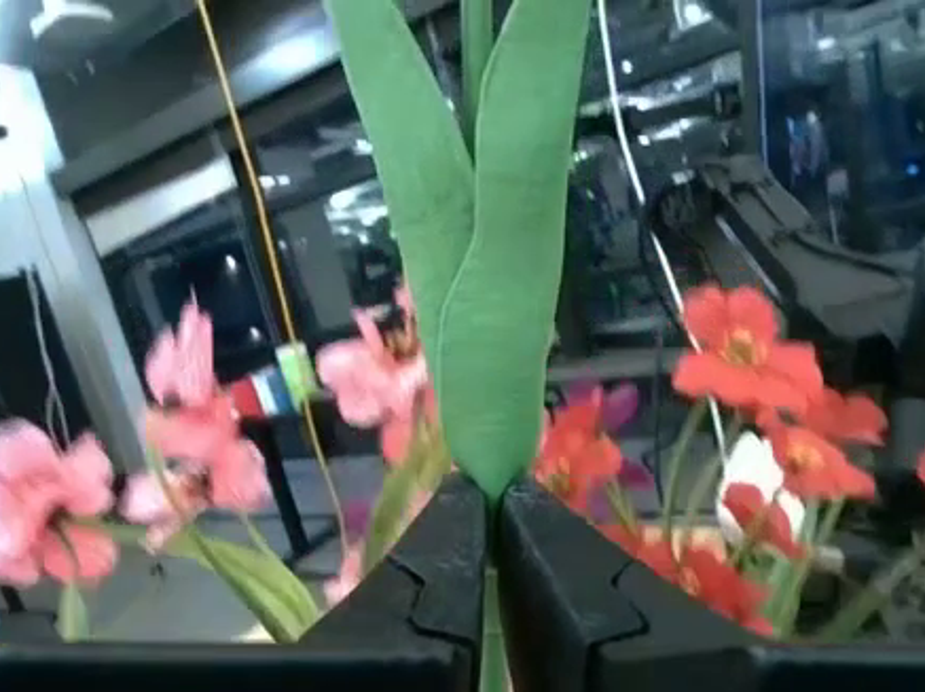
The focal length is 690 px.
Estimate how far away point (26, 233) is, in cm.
392.5
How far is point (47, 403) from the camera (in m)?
3.801
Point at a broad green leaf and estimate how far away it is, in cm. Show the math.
Pixel: (424, 166)
Opposite edges: (380, 173), (465, 148)
Size in pixels = sqrt((465 - 380)^2 + (173 - 148)^2) = 89 px
Actual size ≈ 1.3 cm
Depth = focal length * actual size / size in pixels = 690 * 1.3 / 89 = 10.1 cm
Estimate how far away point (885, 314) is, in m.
0.376
